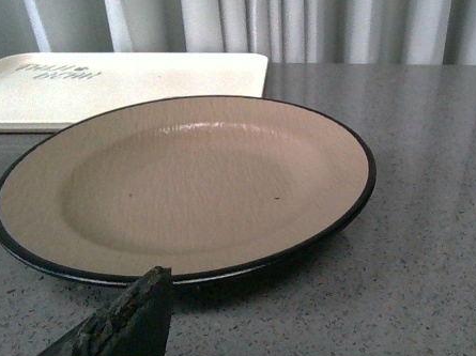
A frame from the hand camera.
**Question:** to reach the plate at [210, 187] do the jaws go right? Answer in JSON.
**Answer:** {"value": false}

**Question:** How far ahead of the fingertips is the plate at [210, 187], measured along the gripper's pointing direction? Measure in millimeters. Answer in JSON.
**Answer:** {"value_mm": 175}

